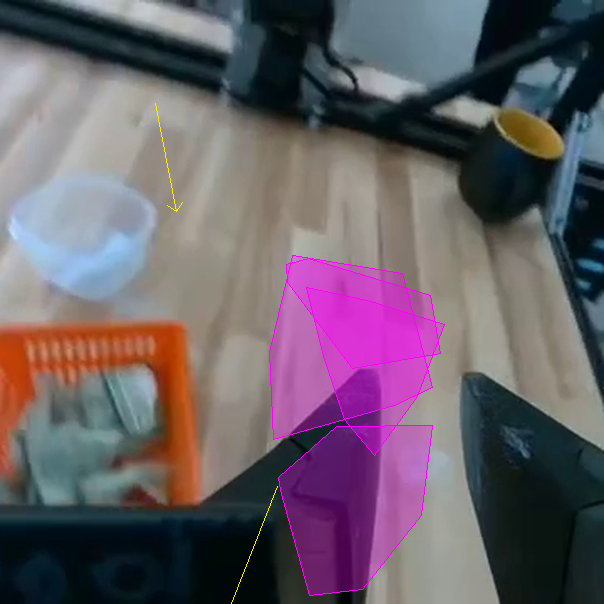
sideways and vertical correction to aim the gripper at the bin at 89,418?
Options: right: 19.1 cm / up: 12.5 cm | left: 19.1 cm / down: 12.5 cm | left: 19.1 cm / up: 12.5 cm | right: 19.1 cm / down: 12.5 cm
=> left: 19.1 cm / down: 12.5 cm
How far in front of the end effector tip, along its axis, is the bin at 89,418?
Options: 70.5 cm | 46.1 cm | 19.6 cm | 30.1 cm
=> 19.6 cm
